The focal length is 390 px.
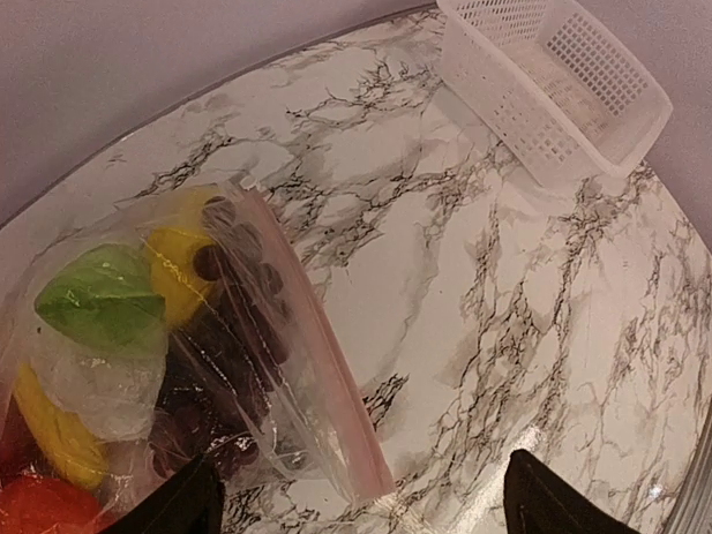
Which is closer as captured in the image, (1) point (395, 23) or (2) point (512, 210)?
(2) point (512, 210)

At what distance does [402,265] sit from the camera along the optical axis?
322mm

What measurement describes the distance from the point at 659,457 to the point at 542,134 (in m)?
0.386

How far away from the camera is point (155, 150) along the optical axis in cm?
30.6

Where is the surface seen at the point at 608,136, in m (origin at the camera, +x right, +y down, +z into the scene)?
(0.367, -0.191, 0.464)

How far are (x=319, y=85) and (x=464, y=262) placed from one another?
0.232m

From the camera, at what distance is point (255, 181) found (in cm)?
31.8

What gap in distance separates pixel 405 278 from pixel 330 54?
0.273 m

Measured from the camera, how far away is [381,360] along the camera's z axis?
289 mm

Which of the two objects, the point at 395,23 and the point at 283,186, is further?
the point at 395,23

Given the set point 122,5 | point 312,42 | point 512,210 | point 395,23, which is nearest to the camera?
point 122,5

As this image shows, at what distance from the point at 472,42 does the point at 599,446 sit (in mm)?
414

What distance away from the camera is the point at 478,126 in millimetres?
411

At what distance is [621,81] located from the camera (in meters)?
0.463

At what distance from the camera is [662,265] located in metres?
0.425

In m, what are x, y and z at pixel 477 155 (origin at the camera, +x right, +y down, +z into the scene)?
(0.130, -0.120, 0.393)

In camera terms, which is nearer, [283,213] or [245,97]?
[283,213]

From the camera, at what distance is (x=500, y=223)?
14.42 inches

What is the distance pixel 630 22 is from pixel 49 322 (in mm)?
769

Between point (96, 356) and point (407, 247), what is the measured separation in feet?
0.819

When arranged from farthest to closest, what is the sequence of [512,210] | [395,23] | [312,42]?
1. [395,23]
2. [312,42]
3. [512,210]

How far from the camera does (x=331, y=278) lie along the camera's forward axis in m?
0.303

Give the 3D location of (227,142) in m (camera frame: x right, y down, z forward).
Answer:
(-0.115, -0.112, 0.326)
